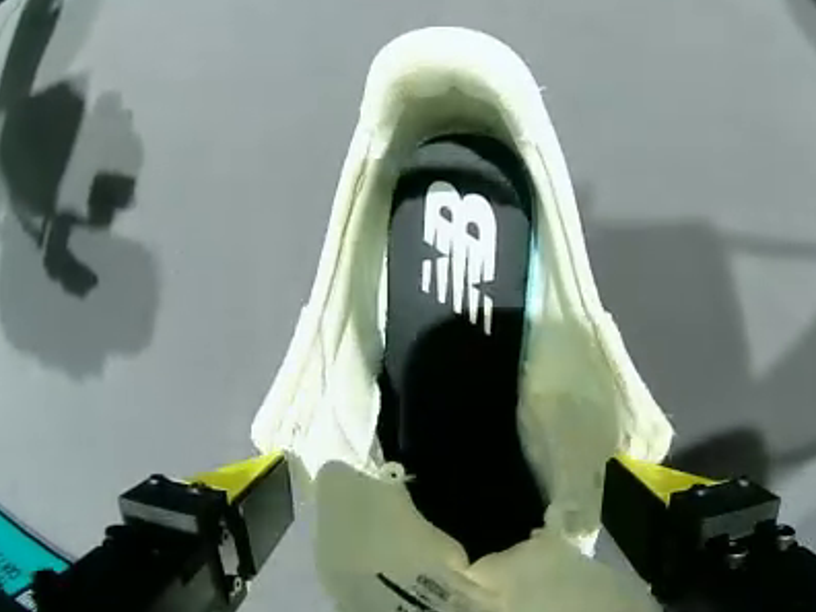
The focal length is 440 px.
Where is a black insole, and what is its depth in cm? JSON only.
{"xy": [450, 328], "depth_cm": 17.5}
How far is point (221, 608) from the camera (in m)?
0.06
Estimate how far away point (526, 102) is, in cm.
10.8
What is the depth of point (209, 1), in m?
0.21
